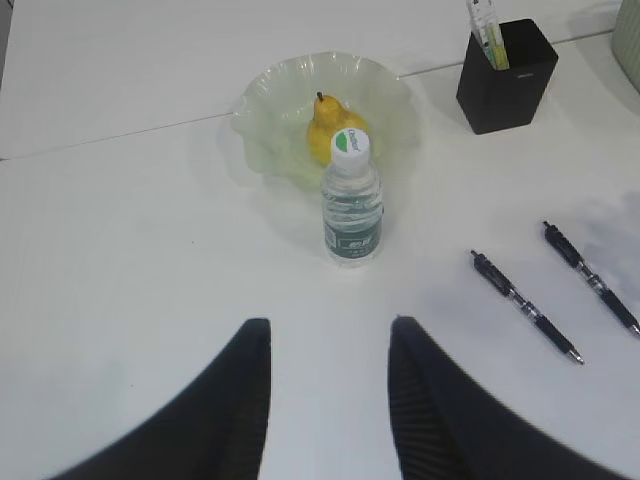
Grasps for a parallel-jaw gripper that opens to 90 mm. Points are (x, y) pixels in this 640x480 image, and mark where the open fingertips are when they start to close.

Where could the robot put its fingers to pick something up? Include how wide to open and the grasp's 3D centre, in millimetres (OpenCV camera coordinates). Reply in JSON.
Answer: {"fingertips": [[318, 174], [385, 166]], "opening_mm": 57, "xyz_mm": [27, -45, 413]}

